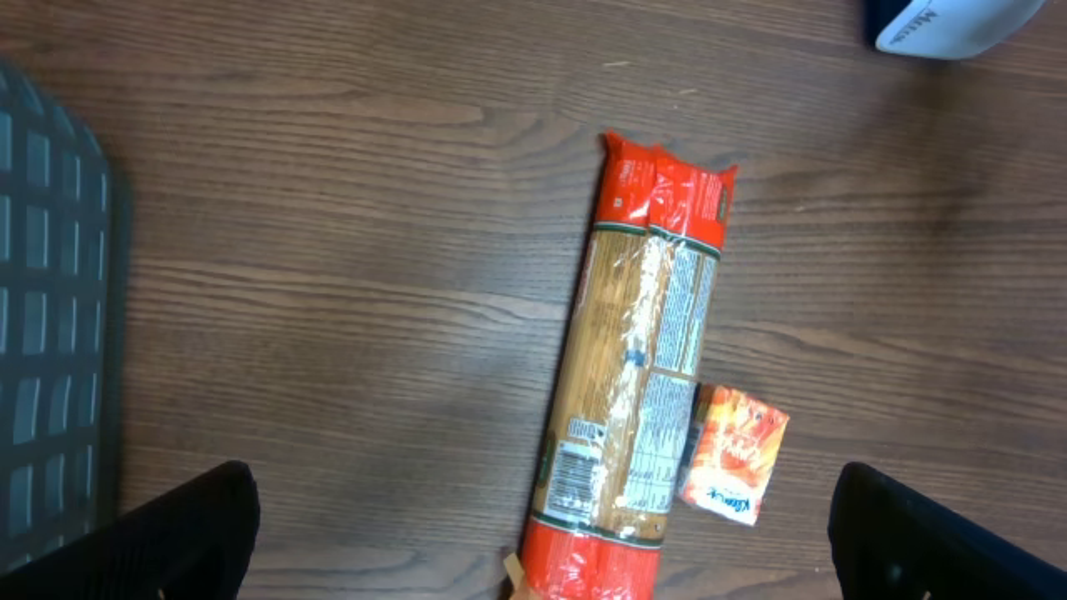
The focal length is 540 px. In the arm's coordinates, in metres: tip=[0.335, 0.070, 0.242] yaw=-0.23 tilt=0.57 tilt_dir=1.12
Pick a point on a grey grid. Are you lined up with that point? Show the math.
Grey grid: pixel (54, 165)
Spot straight below the gripper: (481, 394)
Offset right in the image ≈ -0.198 m
Offset up in the image ≈ 0.109 m
Image right, in the arm's axes = (cos(yaw), sin(yaw)) = (cos(-0.23), sin(-0.23)) = (0.974, -0.228)
Image up, in the arm's axes = (-sin(yaw), cos(yaw)) = (0.228, 0.974)
Move = offset right * image right + offset up * image up = -0.198 * (0.974, -0.228) + 0.109 * (0.228, 0.974) = (-0.168, 0.151) m
Target = tip + move = (0.335, 0.070) + (-0.168, 0.151) = (0.167, 0.221) m
Length of the move = sqrt((-0.168)^2 + 0.151^2) = 0.226 m
Lined up (within 0.02 m)? 0.226 >= 0.02, so no
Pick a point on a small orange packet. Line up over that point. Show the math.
Small orange packet: pixel (739, 427)
Spot straight below the gripper: (481, 394)
Offset right in the image ≈ 0.157 m
Offset up in the image ≈ -0.019 m
Image right, in the arm's axes = (cos(yaw), sin(yaw)) = (cos(-0.23), sin(-0.23)) = (0.974, -0.228)
Image up, in the arm's axes = (-sin(yaw), cos(yaw)) = (0.228, 0.974)
Move = offset right * image right + offset up * image up = 0.157 * (0.974, -0.228) + (-0.019) * (0.228, 0.974) = (0.149, -0.054) m
Target = tip + move = (0.335, 0.070) + (0.149, -0.054) = (0.484, 0.016) m
Length of the move = sqrt(0.149^2 + (-0.054)^2) = 0.158 m
Lined up to begin with (within 0.02 m)? 0.158 >= 0.02, so no
